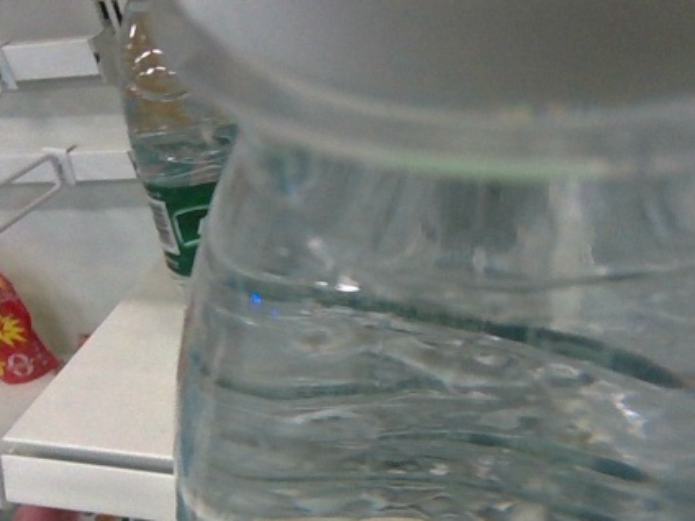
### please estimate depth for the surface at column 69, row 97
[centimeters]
Approximately 63.0 centimeters.

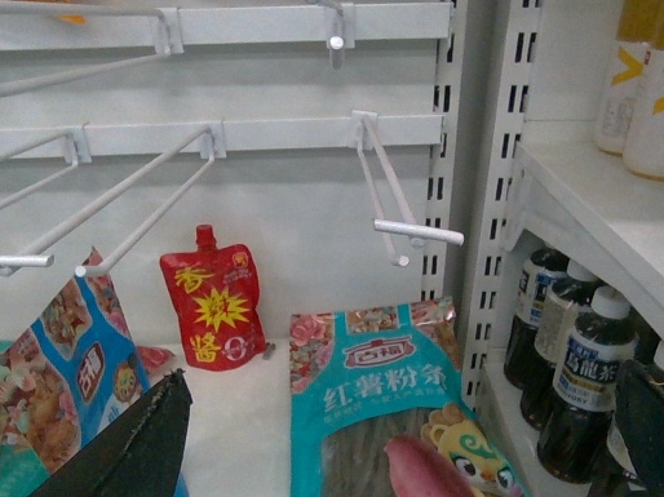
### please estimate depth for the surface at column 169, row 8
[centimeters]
Approximately 45.6 centimeters.

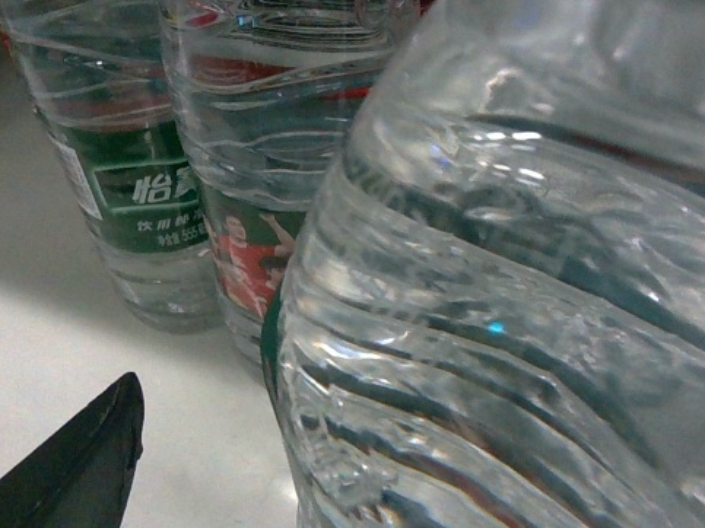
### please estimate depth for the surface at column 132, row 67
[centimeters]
Approximately 15.0 centimeters.

